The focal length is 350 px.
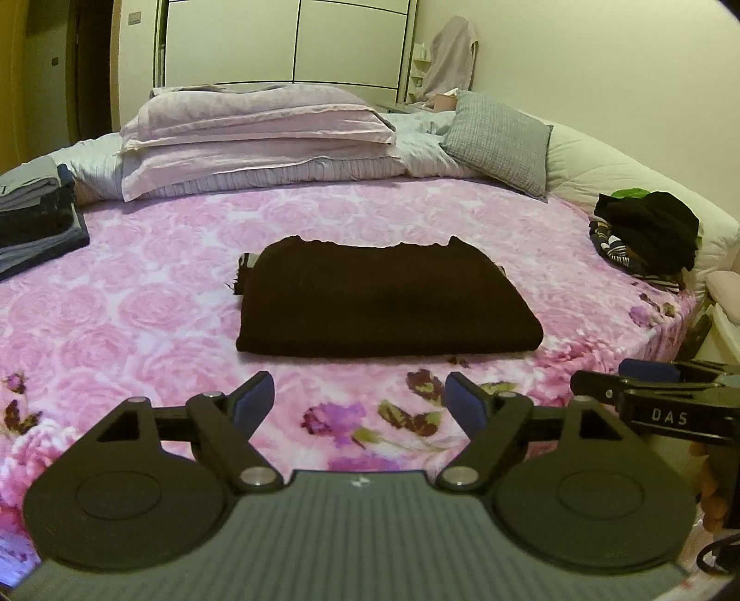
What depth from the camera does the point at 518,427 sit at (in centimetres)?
7.7

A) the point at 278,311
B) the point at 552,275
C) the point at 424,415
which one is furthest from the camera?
the point at 552,275

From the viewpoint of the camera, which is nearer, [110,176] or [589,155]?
[110,176]

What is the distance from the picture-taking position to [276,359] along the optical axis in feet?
1.255

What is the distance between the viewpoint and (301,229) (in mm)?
673

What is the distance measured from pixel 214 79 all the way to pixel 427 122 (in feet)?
4.515

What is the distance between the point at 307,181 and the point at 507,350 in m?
0.689

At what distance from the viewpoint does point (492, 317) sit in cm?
43.0

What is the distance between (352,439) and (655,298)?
75.0 cm

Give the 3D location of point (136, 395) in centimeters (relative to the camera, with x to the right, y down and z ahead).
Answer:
(-23.7, 9.8, 30.4)

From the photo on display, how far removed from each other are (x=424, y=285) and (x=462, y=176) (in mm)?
772

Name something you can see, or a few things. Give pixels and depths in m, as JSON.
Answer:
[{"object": "blanket", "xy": [138, 301], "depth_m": 0.437}, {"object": "cushion", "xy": [500, 138], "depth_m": 1.030}, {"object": "bolster", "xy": [615, 170], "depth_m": 0.905}]

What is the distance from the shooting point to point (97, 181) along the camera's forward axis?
64.3 cm

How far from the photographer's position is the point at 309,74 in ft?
6.061

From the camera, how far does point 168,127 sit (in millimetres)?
661

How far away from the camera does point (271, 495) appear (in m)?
0.056

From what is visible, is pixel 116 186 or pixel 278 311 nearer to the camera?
pixel 278 311

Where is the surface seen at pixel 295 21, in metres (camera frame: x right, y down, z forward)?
(-0.408, -1.732, 1.612)
